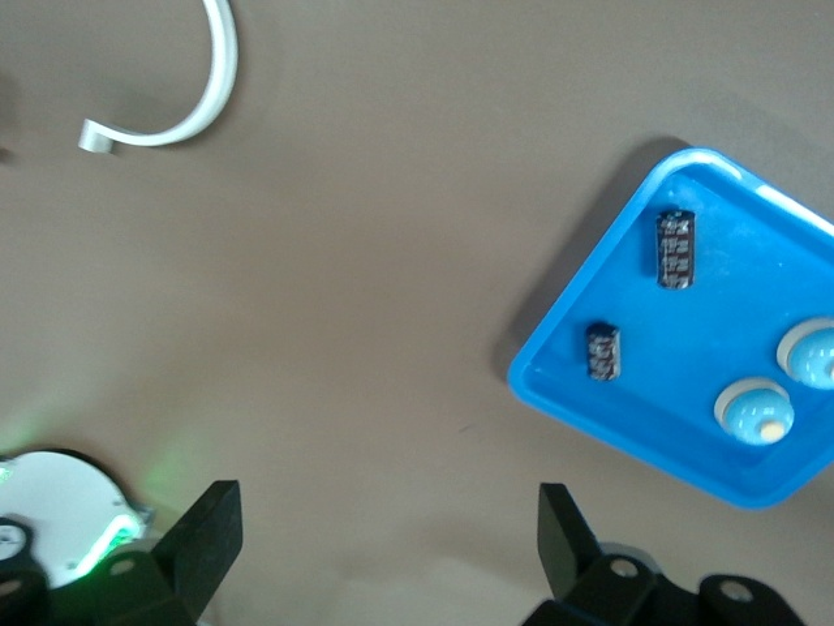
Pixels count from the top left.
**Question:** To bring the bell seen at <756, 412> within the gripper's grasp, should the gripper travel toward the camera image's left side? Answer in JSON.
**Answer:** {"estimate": "no"}

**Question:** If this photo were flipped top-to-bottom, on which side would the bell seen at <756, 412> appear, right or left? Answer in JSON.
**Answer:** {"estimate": "right"}

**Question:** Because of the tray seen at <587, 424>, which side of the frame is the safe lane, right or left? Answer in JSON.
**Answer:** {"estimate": "left"}

